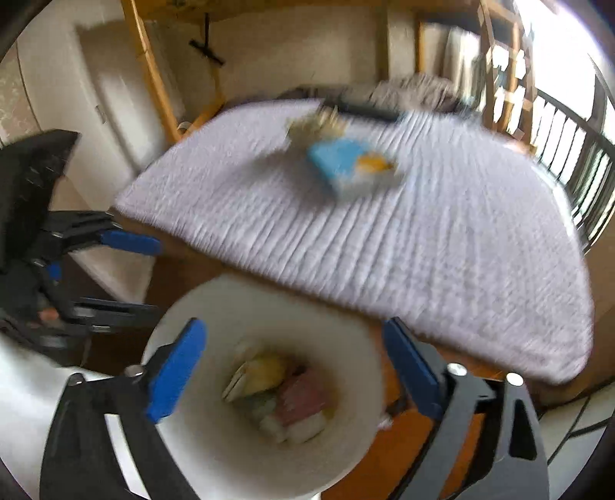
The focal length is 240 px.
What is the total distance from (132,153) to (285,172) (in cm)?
151.5

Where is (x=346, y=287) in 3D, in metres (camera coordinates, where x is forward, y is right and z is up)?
(0.152, 0.031, -0.019)

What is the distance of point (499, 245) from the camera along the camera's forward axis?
14.7cm

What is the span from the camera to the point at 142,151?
1249mm

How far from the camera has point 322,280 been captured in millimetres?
158

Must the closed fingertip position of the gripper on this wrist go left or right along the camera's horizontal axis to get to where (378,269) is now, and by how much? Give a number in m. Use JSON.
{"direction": "right", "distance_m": 0.053}

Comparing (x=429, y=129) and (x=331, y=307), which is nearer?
(x=331, y=307)

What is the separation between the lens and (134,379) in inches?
2.41

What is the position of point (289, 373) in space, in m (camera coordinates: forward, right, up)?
(0.378, -0.015, -0.197)

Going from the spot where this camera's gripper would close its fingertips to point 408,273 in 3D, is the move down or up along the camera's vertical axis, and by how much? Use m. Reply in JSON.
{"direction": "up", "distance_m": 0.027}

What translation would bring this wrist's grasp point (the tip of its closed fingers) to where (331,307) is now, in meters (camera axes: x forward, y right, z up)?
(0.021, 0.020, 0.005)

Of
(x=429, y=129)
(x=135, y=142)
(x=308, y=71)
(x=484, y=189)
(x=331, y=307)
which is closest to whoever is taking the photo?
(x=331, y=307)

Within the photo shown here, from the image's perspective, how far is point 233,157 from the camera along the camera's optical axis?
29.4 centimetres

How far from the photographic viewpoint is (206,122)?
137.6 cm

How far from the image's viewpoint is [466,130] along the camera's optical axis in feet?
0.94

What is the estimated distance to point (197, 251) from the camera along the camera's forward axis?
199 millimetres

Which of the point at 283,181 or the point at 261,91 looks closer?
the point at 283,181

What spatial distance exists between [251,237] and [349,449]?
23.8cm

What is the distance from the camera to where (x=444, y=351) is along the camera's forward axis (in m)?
0.12

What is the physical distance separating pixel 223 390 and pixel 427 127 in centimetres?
53.8

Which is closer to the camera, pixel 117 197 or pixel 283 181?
pixel 283 181

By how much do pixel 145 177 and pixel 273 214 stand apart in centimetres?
27.8

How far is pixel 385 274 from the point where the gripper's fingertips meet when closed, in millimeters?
68

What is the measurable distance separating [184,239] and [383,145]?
255mm

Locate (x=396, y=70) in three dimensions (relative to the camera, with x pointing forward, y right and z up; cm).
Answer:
(157.5, 92.9, 177.4)

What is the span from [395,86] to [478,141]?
1.82 m

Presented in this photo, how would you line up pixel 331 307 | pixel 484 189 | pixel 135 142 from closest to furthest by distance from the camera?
pixel 331 307 → pixel 484 189 → pixel 135 142
